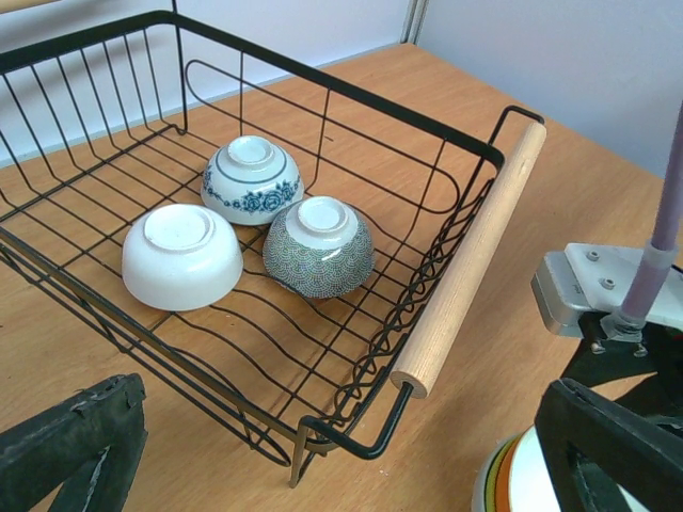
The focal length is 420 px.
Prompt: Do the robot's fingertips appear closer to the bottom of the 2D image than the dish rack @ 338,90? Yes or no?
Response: Yes.

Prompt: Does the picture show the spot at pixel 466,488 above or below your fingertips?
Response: Below.

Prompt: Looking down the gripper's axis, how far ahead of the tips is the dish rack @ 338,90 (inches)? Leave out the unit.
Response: 15.2

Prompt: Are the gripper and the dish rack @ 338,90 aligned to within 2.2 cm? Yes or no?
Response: No.

